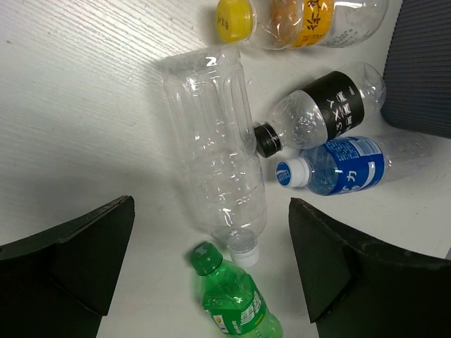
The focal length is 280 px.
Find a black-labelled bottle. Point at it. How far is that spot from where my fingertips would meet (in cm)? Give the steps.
Where the fingertips would meet: pixel (210, 202), depth ≈ 14.9 cm
Black-labelled bottle: pixel (331, 105), depth ≈ 25.3 cm
Ahead = object depth − fingertip depth = 25.3 − 14.9 = 10.4 cm
Right of the fingertips ≈ 10.8 cm
Down from the fingertips ≈ -7.7 cm
Straight-line distance = √(ahead² + right² + down²) = √(10.4² + 10.8² + (-7.7)²) = 16.9 cm
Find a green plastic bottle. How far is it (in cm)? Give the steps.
Pixel: (232, 299)
Edges: (207, 311), (254, 283)
Size in the image = √((254 − 207)² + (311 − 283)²) = 55 px
Physical size ≈ 5.9 cm
Depth = focal length × physical size / size in the image = 280 × 5.9 / 55 = 30.0 cm
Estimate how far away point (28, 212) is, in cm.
22.2
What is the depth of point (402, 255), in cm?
7.2
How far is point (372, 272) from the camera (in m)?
0.07
